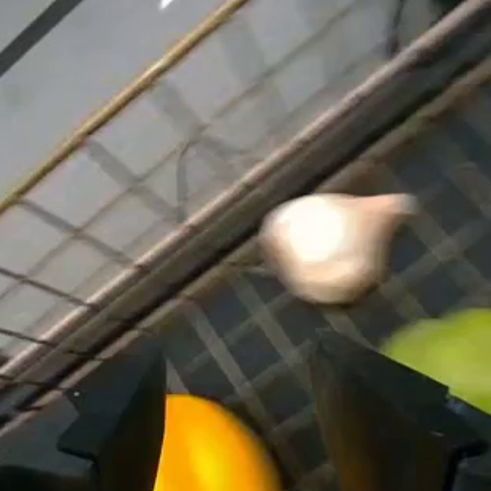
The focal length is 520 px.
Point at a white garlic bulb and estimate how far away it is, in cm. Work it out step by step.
Location: (327, 230)
Endpoints: (338, 194), (338, 303)
Size in the image = 303 − 194 = 109 px
True size ≈ 4.9 cm
Depth = focal length × true size / size in the image = 520 × 4.9 / 109 = 23.4 cm
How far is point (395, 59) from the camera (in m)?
0.234
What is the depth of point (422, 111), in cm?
24.1
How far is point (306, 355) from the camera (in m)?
0.244
